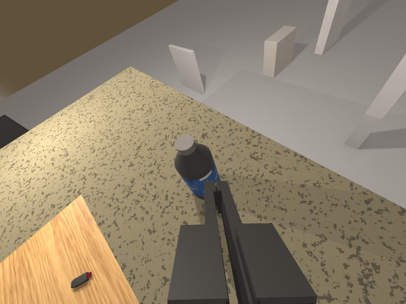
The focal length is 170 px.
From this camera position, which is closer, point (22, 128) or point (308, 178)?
point (308, 178)

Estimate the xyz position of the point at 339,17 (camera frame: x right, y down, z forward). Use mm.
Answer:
(1267, -1250, 1620)

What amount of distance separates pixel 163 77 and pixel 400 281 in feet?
8.234

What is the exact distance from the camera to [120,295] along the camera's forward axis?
0.292 metres

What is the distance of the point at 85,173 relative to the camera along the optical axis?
0.478 m

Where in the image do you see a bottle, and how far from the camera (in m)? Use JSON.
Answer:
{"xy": [195, 164], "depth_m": 0.266}

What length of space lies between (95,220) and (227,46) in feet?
8.585

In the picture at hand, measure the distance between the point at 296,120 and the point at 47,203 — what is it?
5.076ft

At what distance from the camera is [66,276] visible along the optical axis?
1.083 feet

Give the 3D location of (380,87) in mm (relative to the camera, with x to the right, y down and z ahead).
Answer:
(1425, -515, 1393)

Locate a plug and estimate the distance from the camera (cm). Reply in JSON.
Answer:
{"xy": [80, 279], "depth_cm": 31.6}

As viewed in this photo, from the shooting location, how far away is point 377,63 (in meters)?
1.555

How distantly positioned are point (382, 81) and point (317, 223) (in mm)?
1844

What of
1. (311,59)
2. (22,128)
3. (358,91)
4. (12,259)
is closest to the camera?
(12,259)

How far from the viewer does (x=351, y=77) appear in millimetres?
1532

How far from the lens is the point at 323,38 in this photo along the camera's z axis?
1697 millimetres

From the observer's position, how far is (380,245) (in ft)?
0.829

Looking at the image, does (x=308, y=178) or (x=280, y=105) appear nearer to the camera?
(x=308, y=178)

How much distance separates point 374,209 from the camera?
28.0 cm
